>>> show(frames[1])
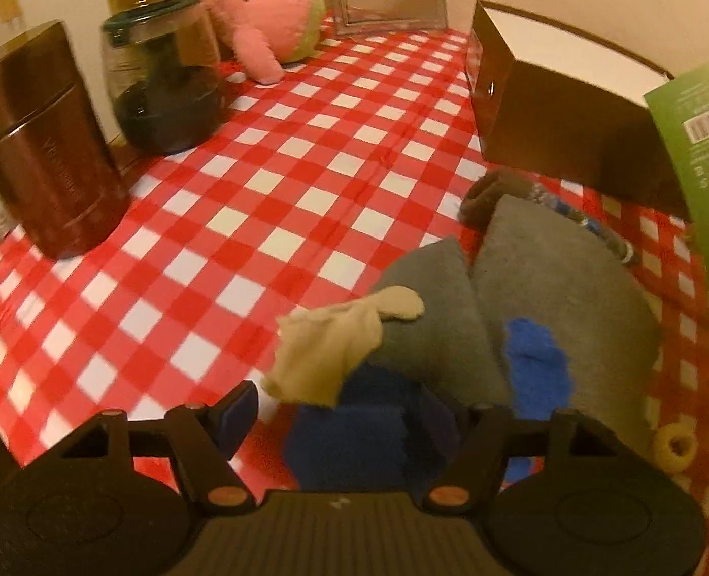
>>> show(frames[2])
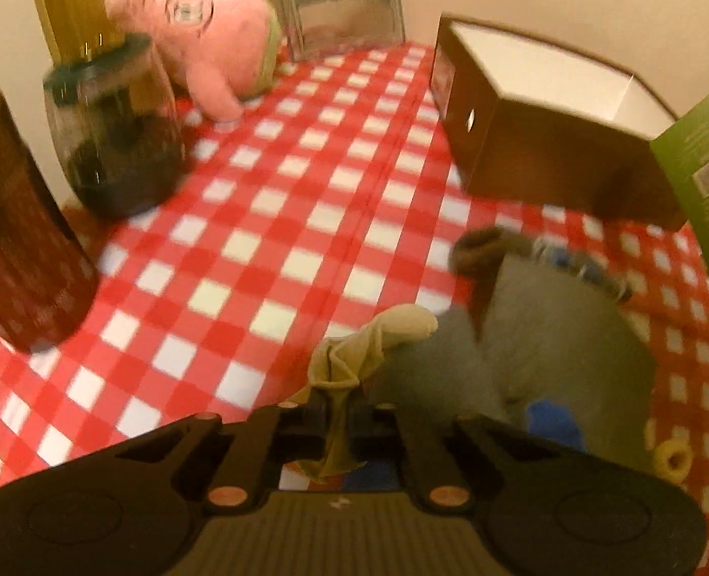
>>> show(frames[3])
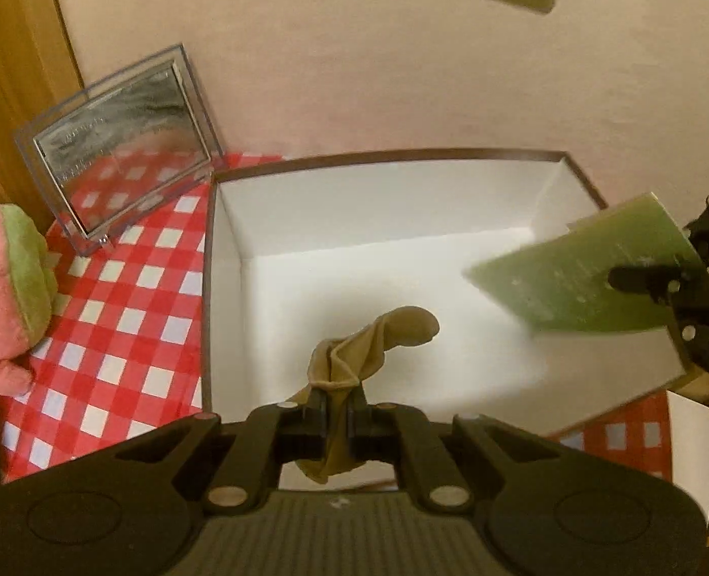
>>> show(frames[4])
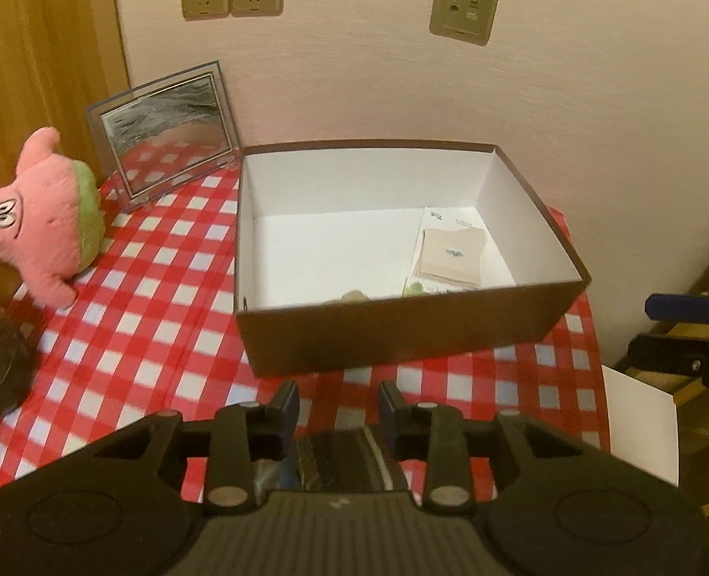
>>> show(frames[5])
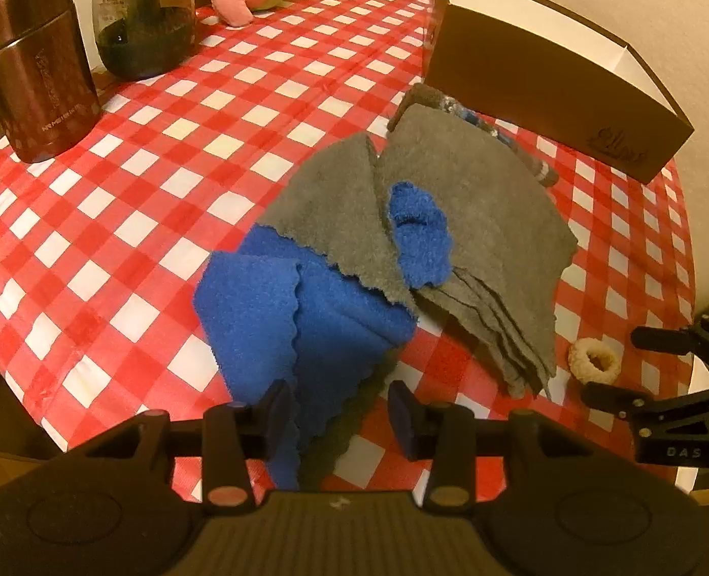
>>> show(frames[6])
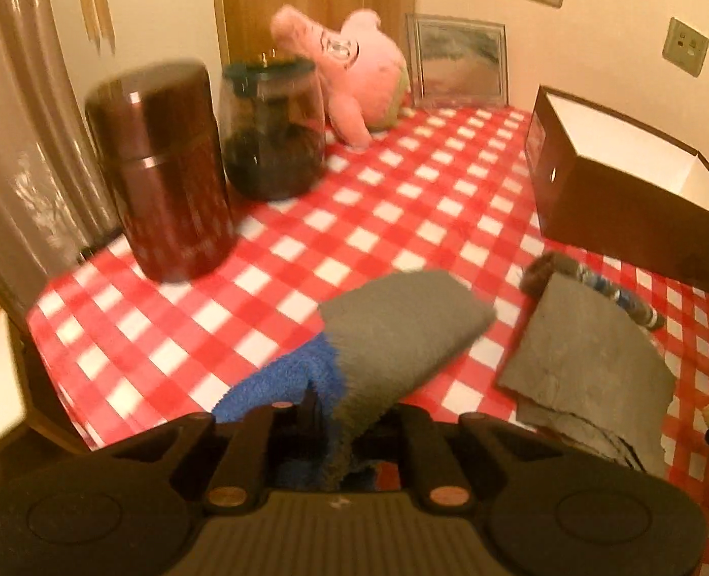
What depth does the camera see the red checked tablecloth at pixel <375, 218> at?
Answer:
41.8 centimetres
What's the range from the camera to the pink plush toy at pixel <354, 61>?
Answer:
44.3 centimetres
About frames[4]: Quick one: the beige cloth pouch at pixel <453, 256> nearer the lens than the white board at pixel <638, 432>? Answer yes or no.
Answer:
Yes
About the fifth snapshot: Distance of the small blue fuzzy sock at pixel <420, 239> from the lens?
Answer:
19.8 centimetres
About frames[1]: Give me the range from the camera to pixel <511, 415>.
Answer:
9.3 centimetres
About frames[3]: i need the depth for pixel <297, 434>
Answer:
9.4 centimetres
